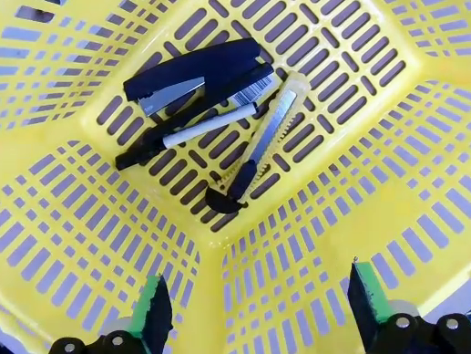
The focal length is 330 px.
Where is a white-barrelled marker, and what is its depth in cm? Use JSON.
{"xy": [209, 124], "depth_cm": 27.2}
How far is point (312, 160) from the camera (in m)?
0.295
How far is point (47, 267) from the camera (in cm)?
17.8
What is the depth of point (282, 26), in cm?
25.6
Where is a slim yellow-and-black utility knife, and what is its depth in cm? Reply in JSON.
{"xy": [261, 148], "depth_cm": 28.2}
